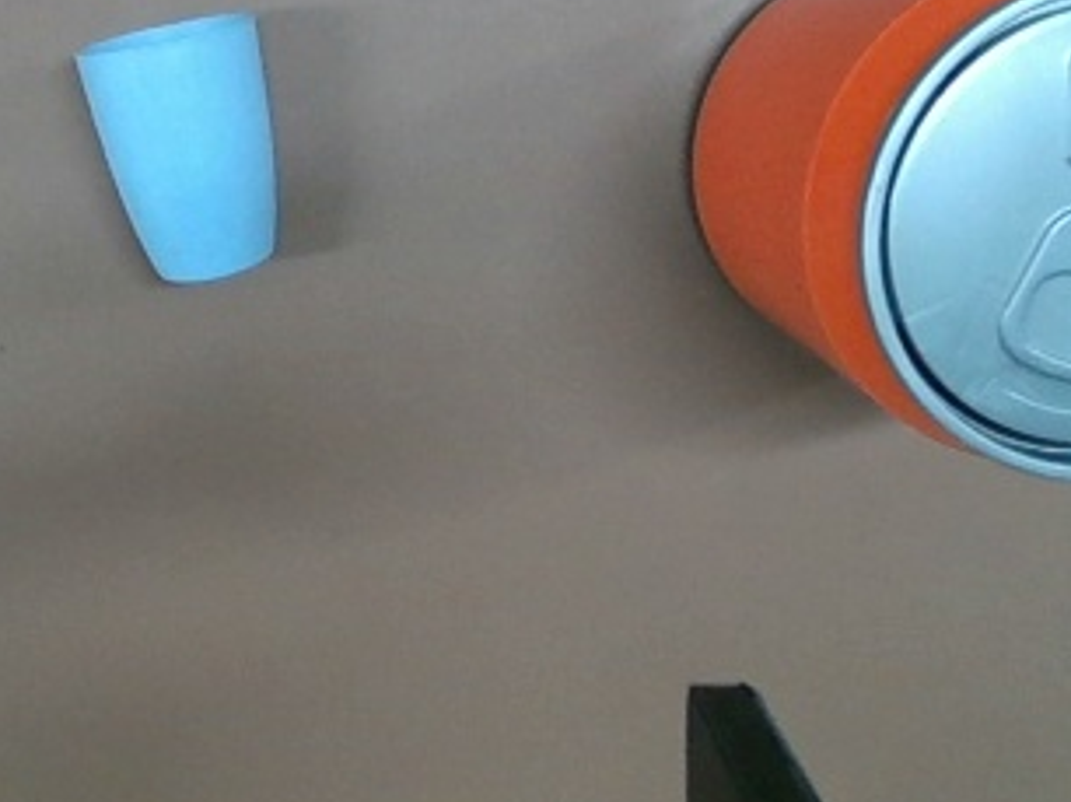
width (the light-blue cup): 6.8cm
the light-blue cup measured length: 11.0cm
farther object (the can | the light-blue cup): The light-blue cup
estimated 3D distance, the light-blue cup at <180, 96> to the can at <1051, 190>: 32.6cm
